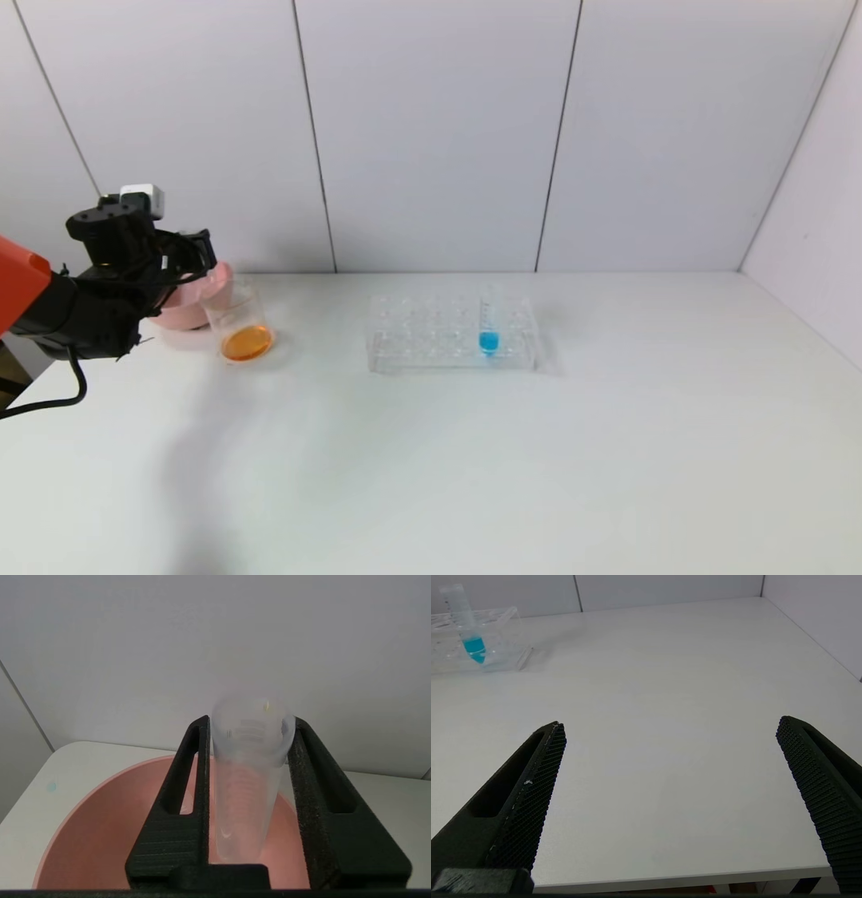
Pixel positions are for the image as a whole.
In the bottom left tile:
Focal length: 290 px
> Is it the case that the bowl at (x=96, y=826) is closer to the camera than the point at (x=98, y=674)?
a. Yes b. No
a
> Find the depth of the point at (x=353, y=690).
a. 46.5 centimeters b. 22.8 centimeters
b
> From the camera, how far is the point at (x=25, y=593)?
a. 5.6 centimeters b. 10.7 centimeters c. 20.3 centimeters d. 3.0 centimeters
c
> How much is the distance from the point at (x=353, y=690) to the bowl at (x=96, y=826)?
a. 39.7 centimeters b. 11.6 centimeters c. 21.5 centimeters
c
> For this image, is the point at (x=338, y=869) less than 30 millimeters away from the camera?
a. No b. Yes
a
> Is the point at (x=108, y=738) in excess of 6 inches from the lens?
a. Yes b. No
a
